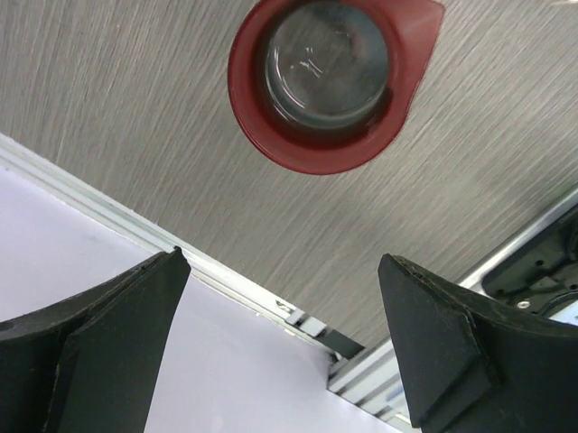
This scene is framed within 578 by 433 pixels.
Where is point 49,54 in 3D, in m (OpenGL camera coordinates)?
(-0.187, 0.127, -0.272)

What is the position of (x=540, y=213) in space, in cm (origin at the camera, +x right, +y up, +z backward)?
(19.9, 0.4, -27.9)

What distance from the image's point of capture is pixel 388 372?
389 millimetres

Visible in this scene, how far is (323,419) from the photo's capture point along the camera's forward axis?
14.93 inches

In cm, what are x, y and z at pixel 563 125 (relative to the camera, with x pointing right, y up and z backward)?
(19.1, 6.5, -24.5)

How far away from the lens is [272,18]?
0.476 ft

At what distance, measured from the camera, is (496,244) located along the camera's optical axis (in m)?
0.298

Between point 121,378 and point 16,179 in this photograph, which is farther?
point 16,179

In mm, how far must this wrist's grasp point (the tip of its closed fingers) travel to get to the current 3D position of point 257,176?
160

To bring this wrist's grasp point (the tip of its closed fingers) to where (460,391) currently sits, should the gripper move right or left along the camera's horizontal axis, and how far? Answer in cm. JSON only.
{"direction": "right", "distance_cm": 4.4}

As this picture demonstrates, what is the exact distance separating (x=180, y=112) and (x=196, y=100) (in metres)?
0.018

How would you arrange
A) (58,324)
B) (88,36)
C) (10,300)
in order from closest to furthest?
(58,324) < (88,36) < (10,300)

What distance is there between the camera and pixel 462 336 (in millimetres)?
83

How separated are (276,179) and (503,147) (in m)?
0.173

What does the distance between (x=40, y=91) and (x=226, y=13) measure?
0.173 m

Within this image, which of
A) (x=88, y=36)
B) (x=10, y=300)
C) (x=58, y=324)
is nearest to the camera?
(x=58, y=324)

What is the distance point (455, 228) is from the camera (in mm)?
295

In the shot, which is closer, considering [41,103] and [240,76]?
[240,76]

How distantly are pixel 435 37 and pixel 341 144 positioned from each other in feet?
0.181

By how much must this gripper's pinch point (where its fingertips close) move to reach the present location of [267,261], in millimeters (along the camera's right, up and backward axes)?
(-18, -23, -191)

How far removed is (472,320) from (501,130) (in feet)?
0.729

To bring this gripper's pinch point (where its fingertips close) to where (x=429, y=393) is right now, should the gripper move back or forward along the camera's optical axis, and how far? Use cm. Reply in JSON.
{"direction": "back", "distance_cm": 4.7}

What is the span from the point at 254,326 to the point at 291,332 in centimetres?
4.4

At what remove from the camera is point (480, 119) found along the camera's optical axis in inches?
9.88

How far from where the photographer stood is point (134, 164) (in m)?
0.309

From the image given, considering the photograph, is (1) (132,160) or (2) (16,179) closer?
(1) (132,160)

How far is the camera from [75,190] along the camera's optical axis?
333 millimetres
